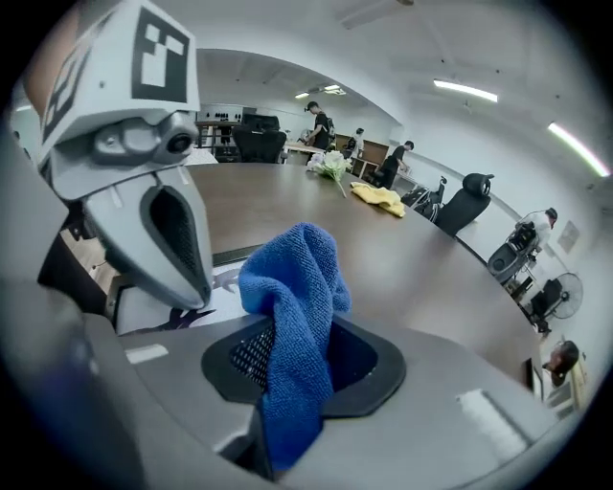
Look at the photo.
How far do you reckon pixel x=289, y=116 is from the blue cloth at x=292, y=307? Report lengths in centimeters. 616.4 cm
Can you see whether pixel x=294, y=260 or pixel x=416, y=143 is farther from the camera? pixel x=416, y=143
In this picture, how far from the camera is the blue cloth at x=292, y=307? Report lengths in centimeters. 7.5 cm
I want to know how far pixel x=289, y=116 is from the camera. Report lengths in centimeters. 426.3 cm
